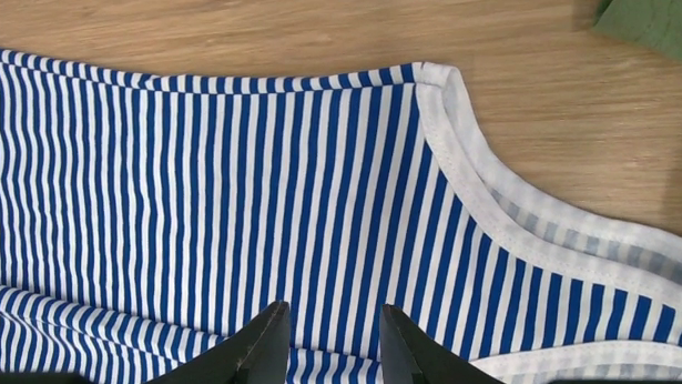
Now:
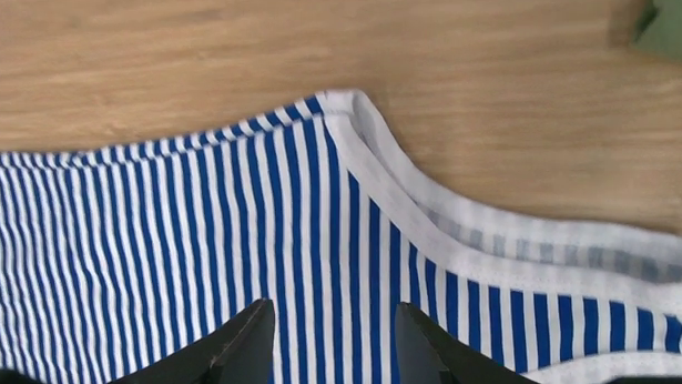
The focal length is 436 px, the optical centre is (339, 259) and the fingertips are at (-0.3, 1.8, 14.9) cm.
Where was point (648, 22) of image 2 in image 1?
[605, 8]
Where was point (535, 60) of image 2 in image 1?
[511, 42]
